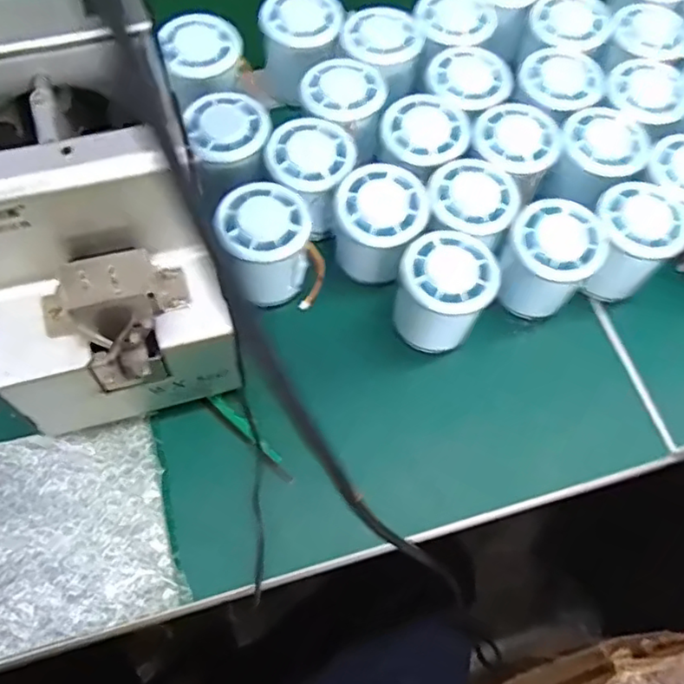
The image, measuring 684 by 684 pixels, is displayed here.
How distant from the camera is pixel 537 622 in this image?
0.975m

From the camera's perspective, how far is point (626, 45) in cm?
48.2

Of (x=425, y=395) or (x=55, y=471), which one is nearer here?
(x=55, y=471)

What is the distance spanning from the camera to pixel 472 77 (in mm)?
458

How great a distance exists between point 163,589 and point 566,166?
1.198 feet

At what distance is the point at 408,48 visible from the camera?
46.5 cm

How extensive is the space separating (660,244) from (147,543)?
36.0cm

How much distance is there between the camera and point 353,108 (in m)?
0.436

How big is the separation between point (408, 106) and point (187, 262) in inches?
7.78

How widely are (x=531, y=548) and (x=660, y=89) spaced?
75.7 cm

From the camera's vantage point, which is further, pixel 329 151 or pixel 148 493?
pixel 329 151

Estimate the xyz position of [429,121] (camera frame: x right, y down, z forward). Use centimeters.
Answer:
(5.8, -14.3, 43.5)

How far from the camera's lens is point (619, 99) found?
45.9 cm

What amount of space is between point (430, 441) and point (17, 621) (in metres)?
0.280

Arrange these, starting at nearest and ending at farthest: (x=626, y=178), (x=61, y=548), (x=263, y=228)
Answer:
(x=61, y=548)
(x=263, y=228)
(x=626, y=178)

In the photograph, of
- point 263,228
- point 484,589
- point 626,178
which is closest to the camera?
point 263,228

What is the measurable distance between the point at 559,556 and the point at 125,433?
82.4cm

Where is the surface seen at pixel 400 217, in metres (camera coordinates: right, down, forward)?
(0.036, -0.075, 0.398)

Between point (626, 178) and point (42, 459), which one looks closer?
point (42, 459)

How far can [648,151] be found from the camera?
437mm

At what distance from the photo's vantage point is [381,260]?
40.7cm

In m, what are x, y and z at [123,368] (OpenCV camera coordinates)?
(-0.116, 0.015, 0.327)

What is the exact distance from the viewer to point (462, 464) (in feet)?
1.444
